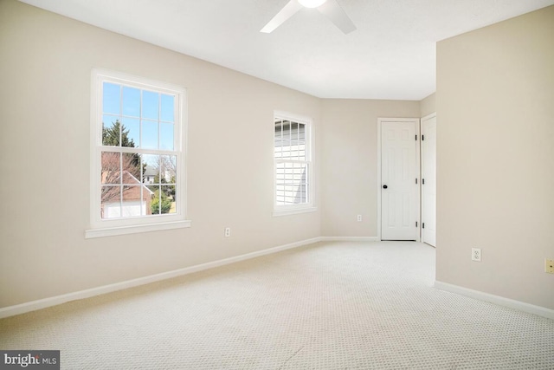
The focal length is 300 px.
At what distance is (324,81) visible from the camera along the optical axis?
4234 millimetres

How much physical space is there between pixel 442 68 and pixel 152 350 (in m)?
3.46

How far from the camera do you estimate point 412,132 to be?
205 inches

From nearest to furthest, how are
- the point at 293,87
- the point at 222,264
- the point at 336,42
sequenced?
the point at 336,42, the point at 222,264, the point at 293,87

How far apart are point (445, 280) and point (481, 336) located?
3.03 feet

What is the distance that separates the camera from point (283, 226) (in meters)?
4.55

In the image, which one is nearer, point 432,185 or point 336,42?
point 336,42

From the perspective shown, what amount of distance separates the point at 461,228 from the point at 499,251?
34cm

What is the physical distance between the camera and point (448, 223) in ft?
9.57

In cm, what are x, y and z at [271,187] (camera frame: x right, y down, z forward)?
(-8, 4, 438)

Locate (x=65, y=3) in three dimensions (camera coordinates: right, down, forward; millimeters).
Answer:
(-1701, -1461, 2379)

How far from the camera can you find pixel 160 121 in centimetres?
327

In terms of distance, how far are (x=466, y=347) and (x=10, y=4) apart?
414cm

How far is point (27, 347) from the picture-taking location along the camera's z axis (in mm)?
1884

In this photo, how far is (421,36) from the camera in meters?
2.87

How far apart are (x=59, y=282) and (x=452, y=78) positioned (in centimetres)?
405

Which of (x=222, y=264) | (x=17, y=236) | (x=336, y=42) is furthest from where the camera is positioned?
(x=222, y=264)

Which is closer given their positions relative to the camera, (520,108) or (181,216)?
(520,108)

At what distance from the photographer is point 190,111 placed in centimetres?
342

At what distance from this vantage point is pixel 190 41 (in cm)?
302

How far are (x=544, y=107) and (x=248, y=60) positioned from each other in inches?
112

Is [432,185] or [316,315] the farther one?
[432,185]

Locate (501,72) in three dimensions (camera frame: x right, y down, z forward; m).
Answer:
(1.95, -0.98, 2.57)
